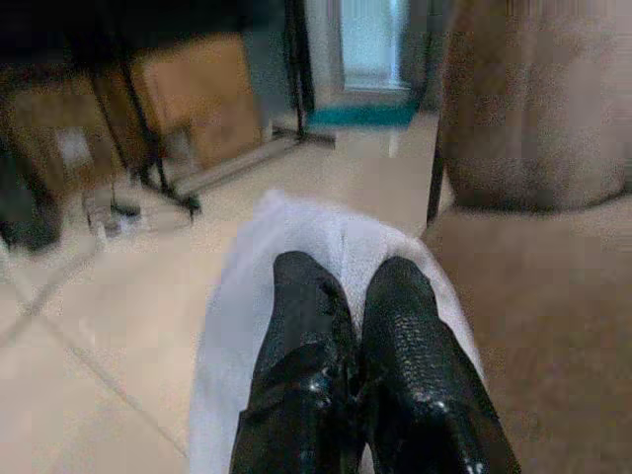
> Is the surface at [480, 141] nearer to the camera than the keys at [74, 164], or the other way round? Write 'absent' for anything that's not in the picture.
absent
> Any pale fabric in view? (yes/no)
yes
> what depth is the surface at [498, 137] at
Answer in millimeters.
roughly 359 millimetres
